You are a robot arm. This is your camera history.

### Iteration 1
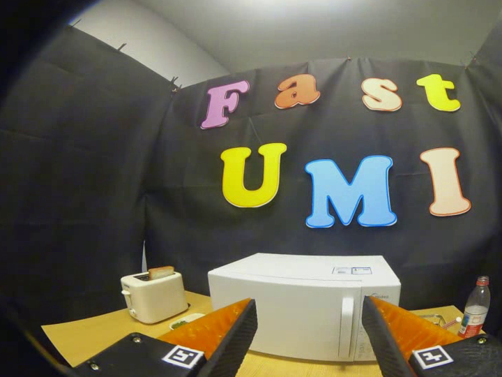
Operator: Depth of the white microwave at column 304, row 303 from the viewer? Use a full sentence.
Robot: The z-distance from the camera to the white microwave at column 304, row 303 is 356 mm.
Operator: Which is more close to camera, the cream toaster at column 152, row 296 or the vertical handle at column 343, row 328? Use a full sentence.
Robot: Looking at the cream toaster at column 152, row 296 and the vertical handle at column 343, row 328, the camera sits closer to the vertical handle.
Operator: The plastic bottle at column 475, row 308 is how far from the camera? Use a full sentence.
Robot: From the viewpoint of this photo, the plastic bottle at column 475, row 308 is 226 mm away.

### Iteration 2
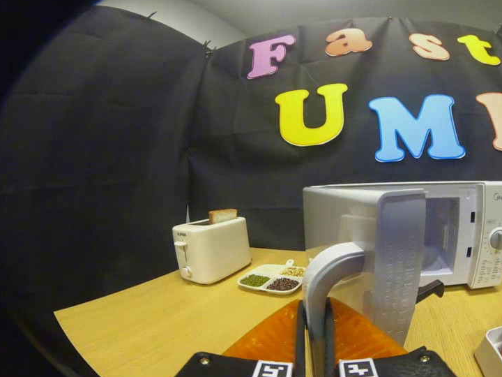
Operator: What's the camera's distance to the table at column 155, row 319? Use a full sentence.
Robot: The table at column 155, row 319 appears at a camera distance of 339 mm.
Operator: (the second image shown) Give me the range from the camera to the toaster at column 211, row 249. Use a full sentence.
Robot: The distance from the camera to the toaster at column 211, row 249 comes out to 525 mm.

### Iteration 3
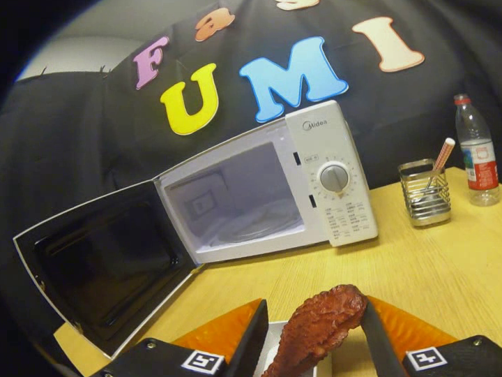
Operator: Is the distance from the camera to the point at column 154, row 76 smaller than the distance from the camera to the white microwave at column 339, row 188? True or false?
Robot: False
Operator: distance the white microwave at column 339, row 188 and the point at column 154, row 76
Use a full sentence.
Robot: Measured point to point, the white microwave at column 339, row 188 and the point at column 154, row 76 are 1149 mm apart.
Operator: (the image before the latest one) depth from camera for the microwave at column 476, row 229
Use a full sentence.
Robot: The camera is separated from the microwave at column 476, row 229 by 230 mm.

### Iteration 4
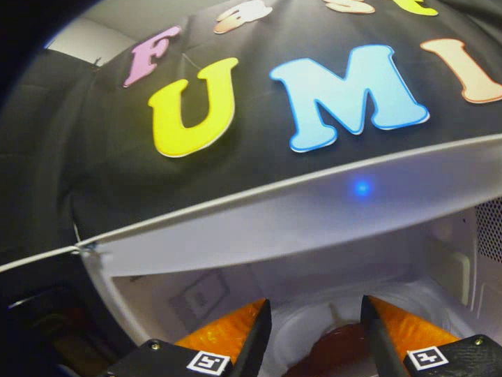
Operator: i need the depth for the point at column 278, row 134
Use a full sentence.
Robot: The depth of the point at column 278, row 134 is 514 mm.
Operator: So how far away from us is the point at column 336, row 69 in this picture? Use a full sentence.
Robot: In this image, the depth of the point at column 336, row 69 is roughly 481 mm.
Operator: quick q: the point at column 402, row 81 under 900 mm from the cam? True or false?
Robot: True

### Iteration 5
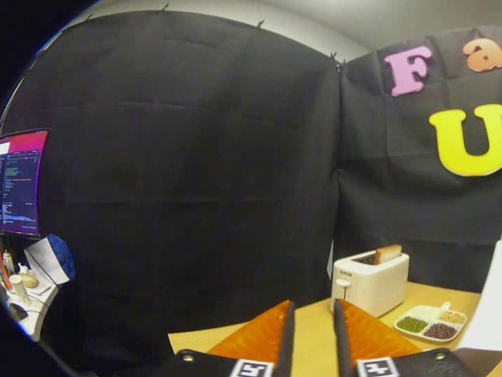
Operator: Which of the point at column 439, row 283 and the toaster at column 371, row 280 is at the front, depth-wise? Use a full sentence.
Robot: Of the point at column 439, row 283 and the toaster at column 371, row 280, the one in front from the camera's view is the toaster at column 371, row 280.
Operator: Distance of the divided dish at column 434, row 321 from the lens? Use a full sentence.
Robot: The distance from the camera to the divided dish at column 434, row 321 is 282 mm.
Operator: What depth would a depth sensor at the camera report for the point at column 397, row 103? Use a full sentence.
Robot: The range from the camera to the point at column 397, row 103 is 793 mm.

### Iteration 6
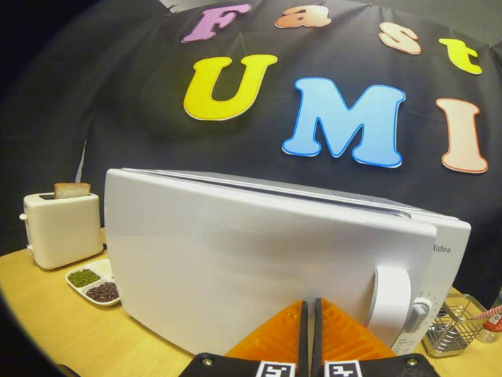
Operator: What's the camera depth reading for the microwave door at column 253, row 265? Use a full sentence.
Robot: The camera depth at the microwave door at column 253, row 265 is 145 mm.
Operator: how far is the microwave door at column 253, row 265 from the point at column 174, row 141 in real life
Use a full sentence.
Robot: The real-world distance between the point at column 174, row 141 and the microwave door at column 253, row 265 is approximately 670 mm.
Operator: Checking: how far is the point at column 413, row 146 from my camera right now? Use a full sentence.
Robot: The point at column 413, row 146 sits 503 mm from the camera.
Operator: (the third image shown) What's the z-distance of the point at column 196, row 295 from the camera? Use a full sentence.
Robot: The image puts the point at column 196, row 295 at a depth of 352 mm.
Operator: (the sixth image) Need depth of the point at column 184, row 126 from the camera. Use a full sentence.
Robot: The distance between the lens and the point at column 184, row 126 is 715 mm.
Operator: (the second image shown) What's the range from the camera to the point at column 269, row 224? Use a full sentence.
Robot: The z-distance from the camera to the point at column 269, row 224 is 899 mm.
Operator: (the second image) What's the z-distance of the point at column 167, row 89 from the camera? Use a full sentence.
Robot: The range from the camera to the point at column 167, row 89 is 980 mm.
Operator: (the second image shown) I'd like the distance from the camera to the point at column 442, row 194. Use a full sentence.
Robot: The point at column 442, row 194 sits 280 mm from the camera.
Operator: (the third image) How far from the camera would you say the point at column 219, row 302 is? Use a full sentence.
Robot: Along the camera's viewing axis, the point at column 219, row 302 is 303 mm out.
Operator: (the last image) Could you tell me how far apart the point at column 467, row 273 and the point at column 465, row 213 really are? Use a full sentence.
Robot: Measured in 3D, the distance from the point at column 467, row 273 to the point at column 465, row 213 is 204 mm.
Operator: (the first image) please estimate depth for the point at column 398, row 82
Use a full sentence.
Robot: The distance between the lens and the point at column 398, row 82 is 820 mm.
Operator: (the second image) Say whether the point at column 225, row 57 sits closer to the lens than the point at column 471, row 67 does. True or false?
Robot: False
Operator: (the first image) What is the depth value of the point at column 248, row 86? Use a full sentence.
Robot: The point at column 248, row 86 lies at roughly 1164 mm from the camera.
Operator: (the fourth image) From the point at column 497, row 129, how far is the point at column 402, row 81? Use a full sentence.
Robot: The direct distance between the point at column 497, row 129 and the point at column 402, row 81 works out to 274 mm.
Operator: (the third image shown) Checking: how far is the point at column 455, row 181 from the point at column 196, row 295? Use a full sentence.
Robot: The point at column 196, row 295 lies at a distance from the point at column 455, row 181 of about 606 mm.
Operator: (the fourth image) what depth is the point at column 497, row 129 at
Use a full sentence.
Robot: The camera sees the point at column 497, row 129 at a depth of 272 mm.
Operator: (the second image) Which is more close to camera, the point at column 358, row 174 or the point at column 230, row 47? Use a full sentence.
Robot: Checking the point at column 358, row 174 against the point at column 230, row 47, the one with less depth is the point at column 358, row 174.
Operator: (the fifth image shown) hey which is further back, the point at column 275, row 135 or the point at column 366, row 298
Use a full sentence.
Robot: Ranking the point at column 275, row 135 and the point at column 366, row 298 by depth, the farther comes out as the point at column 275, row 135.
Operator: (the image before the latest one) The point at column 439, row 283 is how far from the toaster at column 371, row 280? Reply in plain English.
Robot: Straight-line distance, the toaster at column 371, row 280 to the point at column 439, row 283: 446 mm.
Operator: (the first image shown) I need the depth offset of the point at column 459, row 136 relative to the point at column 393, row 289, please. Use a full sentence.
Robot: The depth offset of the point at column 459, row 136 relative to the point at column 393, row 289 is 313 mm.
